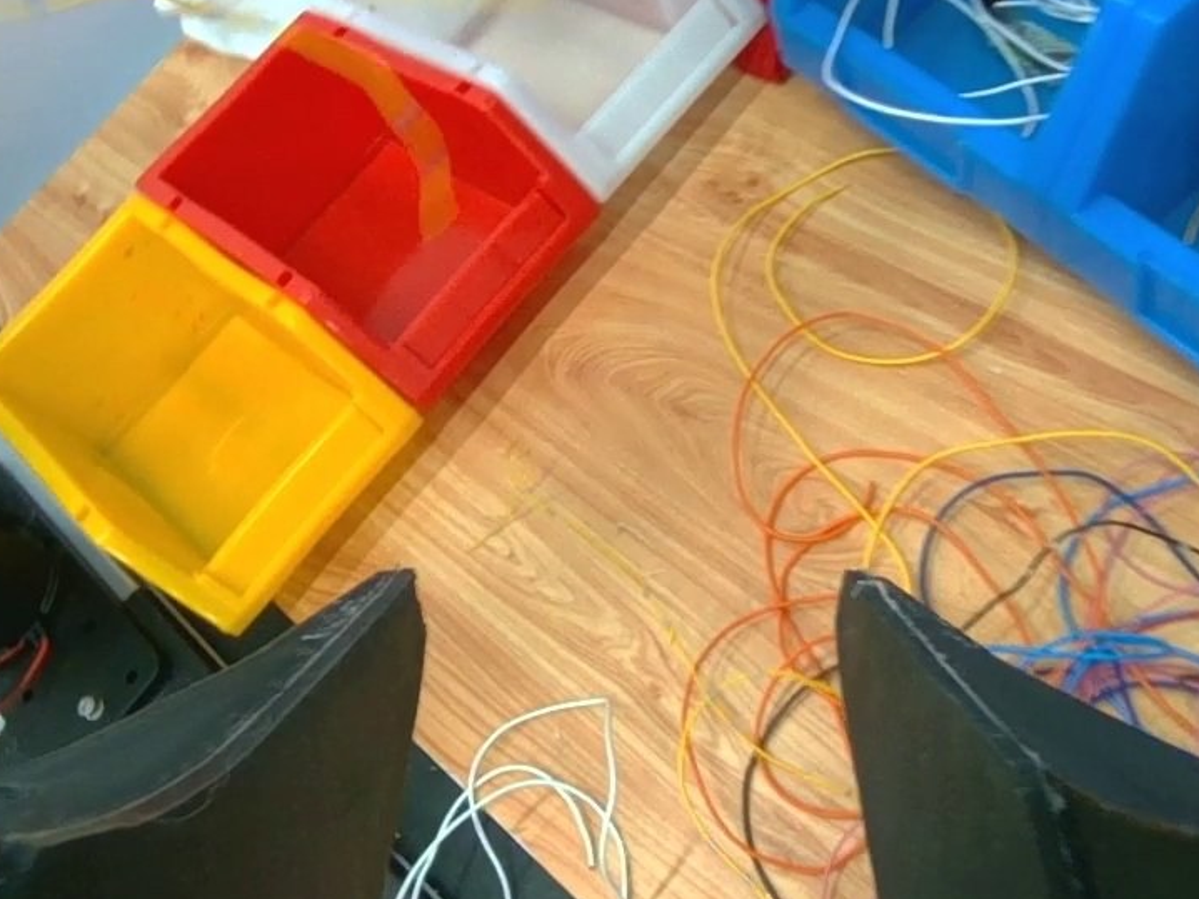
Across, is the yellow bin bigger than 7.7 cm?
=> yep
